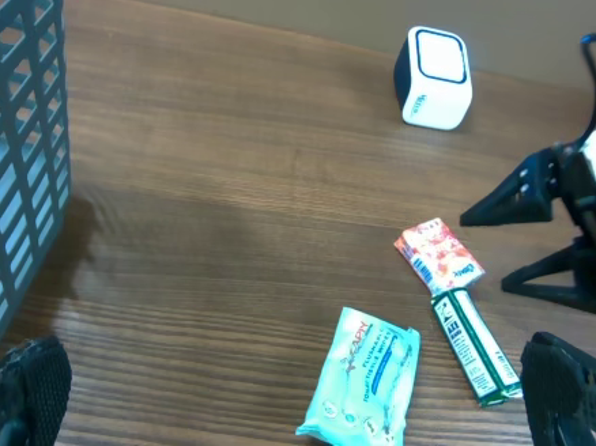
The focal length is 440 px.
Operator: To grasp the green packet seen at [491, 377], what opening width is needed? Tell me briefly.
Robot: Edge to edge, the green packet seen at [491, 377] spans 3.4 cm.
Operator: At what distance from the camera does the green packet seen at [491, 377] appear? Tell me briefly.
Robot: The depth of the green packet seen at [491, 377] is 35.5 cm.
